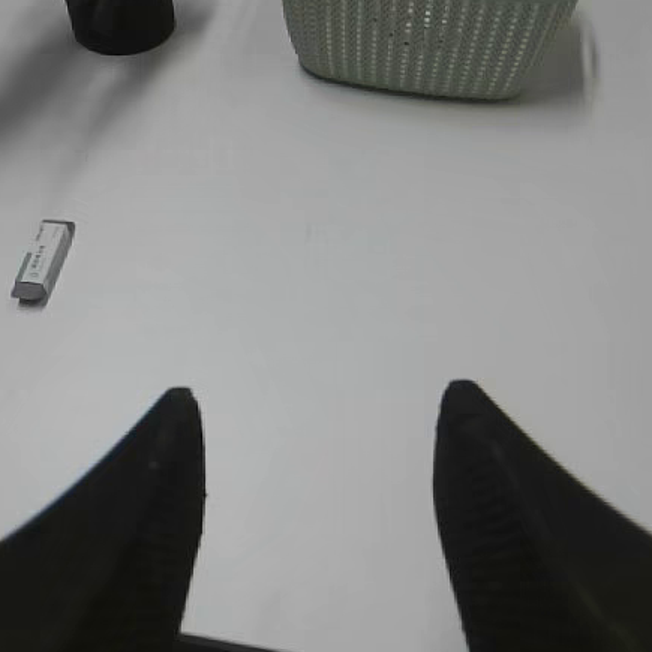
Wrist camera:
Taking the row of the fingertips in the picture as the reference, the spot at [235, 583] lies below it.
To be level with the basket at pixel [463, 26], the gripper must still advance 15 inches.
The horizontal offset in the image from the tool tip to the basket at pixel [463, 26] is 4 inches right.
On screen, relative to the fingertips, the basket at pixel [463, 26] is higher.
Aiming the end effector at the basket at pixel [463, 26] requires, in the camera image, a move up.
